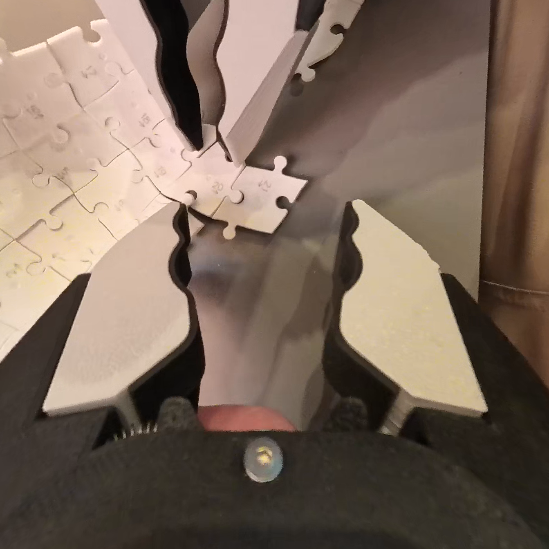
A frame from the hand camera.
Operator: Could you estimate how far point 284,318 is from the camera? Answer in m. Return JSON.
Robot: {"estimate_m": 0.152}
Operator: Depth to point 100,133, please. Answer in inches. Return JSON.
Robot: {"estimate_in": 4.9}
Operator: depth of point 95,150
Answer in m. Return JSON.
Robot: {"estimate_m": 0.127}
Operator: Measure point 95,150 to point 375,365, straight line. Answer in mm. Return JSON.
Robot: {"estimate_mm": 130}
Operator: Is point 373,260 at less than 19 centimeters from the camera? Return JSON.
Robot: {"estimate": true}
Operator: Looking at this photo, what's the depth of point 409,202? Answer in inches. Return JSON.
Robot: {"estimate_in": 5.5}
